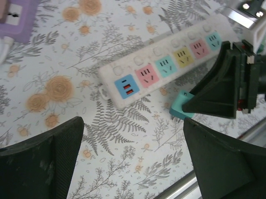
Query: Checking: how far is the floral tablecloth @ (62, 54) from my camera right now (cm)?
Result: 29.0
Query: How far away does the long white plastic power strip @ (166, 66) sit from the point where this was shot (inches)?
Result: 11.8
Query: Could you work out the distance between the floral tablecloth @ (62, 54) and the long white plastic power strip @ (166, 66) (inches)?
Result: 7.5
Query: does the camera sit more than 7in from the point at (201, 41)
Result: Yes
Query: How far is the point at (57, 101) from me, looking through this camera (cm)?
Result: 27.8
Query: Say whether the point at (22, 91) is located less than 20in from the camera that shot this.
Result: Yes
